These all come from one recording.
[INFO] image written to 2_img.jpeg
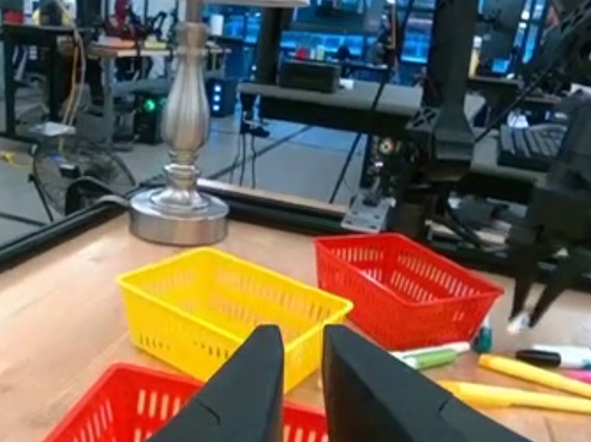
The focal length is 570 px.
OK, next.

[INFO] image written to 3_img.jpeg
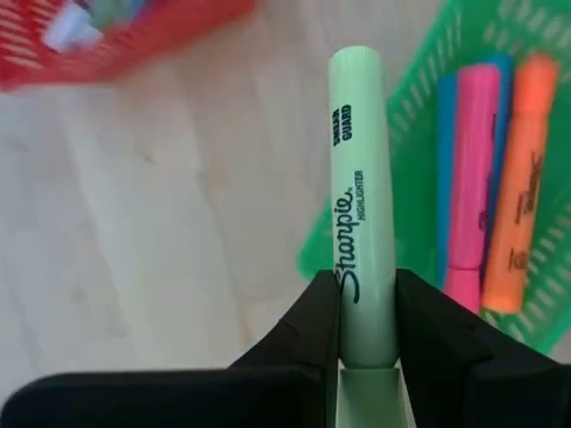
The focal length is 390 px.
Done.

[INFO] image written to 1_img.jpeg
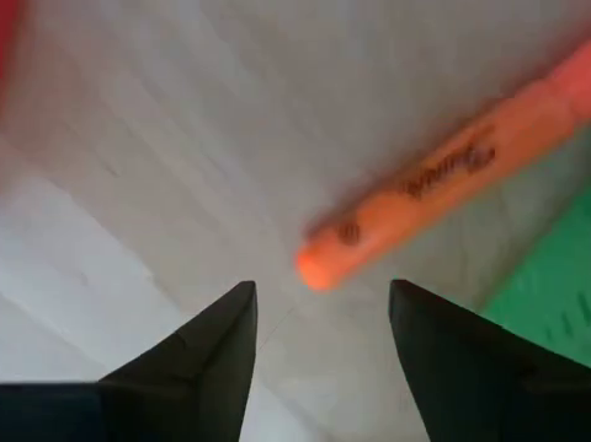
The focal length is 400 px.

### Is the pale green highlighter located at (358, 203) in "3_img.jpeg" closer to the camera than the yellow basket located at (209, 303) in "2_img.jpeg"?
yes

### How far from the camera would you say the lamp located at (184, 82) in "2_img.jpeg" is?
about 67.4 cm

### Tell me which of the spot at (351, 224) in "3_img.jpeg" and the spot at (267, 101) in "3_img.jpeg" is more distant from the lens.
the spot at (267, 101) in "3_img.jpeg"

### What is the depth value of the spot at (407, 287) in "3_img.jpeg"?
about 9.0 cm

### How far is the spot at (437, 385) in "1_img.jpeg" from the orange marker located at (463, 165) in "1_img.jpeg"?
about 6.3 cm

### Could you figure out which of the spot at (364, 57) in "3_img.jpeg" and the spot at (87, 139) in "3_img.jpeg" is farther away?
the spot at (87, 139) in "3_img.jpeg"

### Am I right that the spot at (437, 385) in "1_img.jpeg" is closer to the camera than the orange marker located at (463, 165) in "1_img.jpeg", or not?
yes

